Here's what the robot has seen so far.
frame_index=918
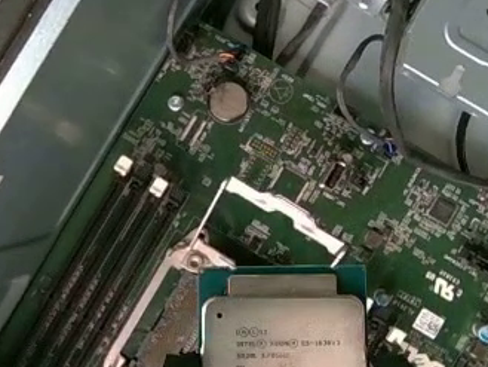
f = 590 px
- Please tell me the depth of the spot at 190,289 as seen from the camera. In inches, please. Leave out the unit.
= 11.9
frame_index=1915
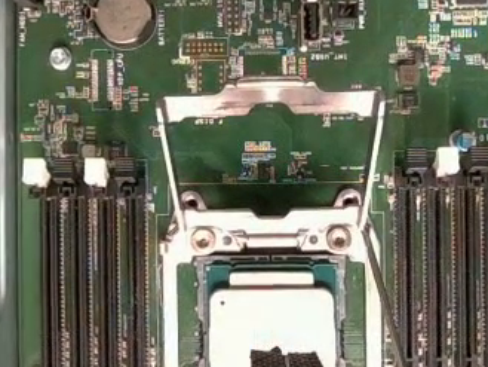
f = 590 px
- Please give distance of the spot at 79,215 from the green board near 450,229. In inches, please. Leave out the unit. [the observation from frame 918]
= 7.5
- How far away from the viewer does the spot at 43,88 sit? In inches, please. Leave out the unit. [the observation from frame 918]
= 7.6
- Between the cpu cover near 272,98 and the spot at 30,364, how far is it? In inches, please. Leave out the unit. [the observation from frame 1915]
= 5.0
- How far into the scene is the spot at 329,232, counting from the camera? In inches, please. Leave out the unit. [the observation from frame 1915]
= 7.9
